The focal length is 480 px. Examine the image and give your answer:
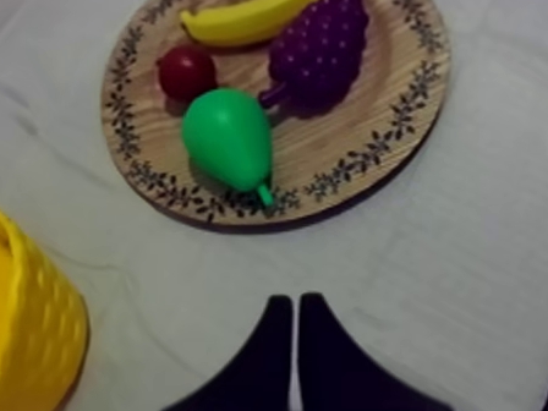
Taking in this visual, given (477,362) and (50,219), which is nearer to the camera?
(477,362)

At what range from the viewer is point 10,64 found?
1.674 ft

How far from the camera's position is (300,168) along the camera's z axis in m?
0.362

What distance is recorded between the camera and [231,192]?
0.367 m

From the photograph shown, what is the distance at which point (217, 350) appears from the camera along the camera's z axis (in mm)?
337

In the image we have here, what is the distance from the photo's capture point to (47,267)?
307 mm

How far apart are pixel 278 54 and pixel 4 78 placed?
1.220 ft

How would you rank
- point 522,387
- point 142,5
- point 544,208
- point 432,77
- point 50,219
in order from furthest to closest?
point 142,5 → point 50,219 → point 432,77 → point 544,208 → point 522,387

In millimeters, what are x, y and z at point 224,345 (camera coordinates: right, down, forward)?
(-37, 103, 337)

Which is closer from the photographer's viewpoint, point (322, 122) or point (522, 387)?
point (522, 387)

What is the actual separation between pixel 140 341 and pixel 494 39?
15.68 inches

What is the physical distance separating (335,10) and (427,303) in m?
0.241

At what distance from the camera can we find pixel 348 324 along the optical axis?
1.058 feet

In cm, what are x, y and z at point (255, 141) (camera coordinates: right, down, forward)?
(-1.3, -4.5, 33.2)

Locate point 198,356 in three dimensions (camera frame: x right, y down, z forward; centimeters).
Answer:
(-5.6, 11.2, 33.8)

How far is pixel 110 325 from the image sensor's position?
361 mm

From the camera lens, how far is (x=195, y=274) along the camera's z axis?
1.184 ft

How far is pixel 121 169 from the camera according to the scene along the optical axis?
1.304 ft

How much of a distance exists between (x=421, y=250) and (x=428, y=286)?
2.7 cm

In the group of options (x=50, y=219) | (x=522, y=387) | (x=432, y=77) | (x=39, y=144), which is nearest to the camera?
(x=522, y=387)

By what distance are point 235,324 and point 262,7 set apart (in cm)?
26.7

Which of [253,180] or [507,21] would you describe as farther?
[507,21]

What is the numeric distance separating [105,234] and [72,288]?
58 mm
